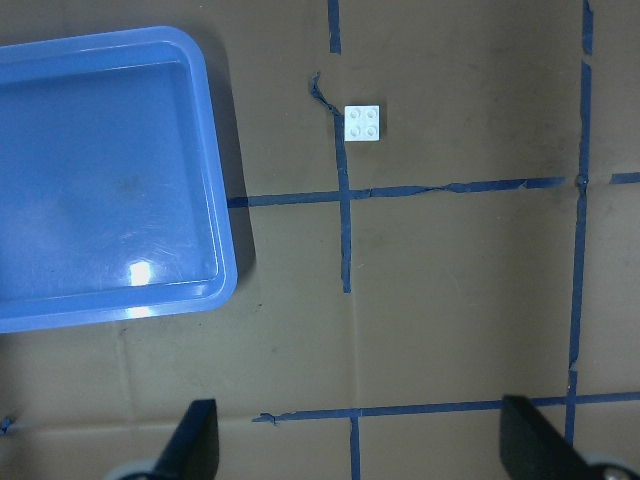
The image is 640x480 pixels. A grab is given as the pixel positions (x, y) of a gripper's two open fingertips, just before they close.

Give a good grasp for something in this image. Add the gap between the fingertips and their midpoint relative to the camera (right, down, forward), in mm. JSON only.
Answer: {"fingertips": [[334, 124], [386, 124]], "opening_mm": 50, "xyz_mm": [37, -111, 445]}

